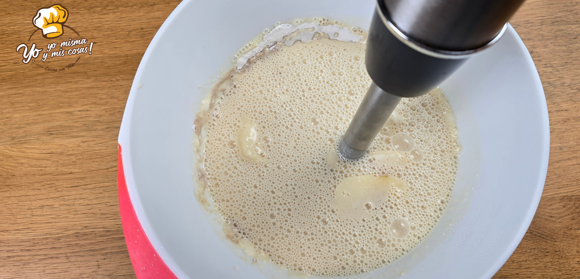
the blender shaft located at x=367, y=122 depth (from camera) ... 36.5 centimeters
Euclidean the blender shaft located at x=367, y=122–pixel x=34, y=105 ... 46.8 centimeters
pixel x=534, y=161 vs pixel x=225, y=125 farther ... pixel x=225, y=125
